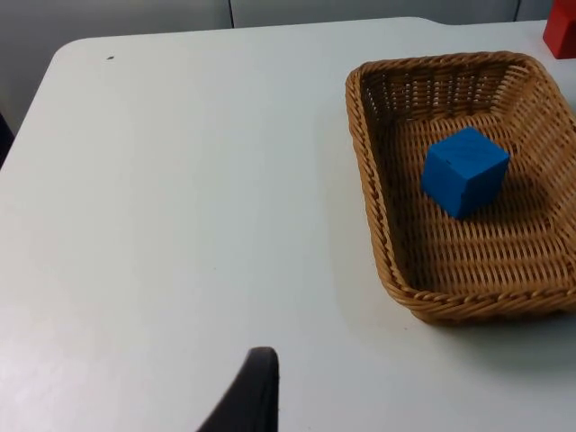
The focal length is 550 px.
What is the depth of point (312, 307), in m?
0.467
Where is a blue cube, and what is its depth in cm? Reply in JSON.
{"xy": [463, 171], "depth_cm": 47.1}
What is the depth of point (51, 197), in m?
0.572
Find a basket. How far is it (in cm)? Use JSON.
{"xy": [382, 243], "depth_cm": 42.8}
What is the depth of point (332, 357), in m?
0.436
